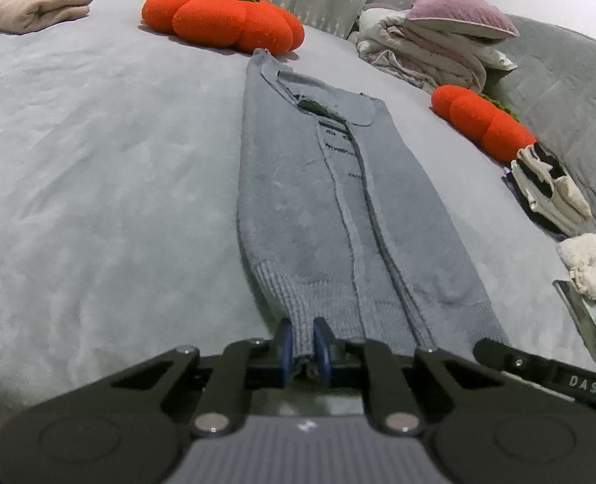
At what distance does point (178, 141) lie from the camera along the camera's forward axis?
26.7 cm

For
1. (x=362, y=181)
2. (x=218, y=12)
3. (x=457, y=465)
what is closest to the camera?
(x=457, y=465)

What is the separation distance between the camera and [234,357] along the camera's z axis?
0.091m

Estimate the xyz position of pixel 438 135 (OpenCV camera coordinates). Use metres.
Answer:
(0.314, -0.241, 0.650)

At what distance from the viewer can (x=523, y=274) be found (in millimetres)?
359

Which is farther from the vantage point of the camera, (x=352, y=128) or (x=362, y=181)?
(x=352, y=128)

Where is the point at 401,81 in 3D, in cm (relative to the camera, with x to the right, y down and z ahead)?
(37.0, -58.9, 103.1)

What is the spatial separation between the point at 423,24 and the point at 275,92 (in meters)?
0.902

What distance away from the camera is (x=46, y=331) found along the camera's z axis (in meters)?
0.120

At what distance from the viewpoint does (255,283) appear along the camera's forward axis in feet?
0.632

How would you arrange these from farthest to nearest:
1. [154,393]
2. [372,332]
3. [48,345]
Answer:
[372,332] > [48,345] > [154,393]

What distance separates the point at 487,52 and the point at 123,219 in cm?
141.8

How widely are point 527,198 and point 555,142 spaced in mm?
488

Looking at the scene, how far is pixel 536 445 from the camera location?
40 mm

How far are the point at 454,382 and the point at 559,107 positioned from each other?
4.090 feet

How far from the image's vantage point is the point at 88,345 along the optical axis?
0.128 meters

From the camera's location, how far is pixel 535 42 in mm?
934

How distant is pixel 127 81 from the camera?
321 mm

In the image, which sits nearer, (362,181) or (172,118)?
(172,118)

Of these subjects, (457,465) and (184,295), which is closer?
(457,465)

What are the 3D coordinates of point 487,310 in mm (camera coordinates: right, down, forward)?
(170, 61, 251)

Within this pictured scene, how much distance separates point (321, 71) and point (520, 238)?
54.9cm

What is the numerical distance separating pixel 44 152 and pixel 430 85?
1.266 metres
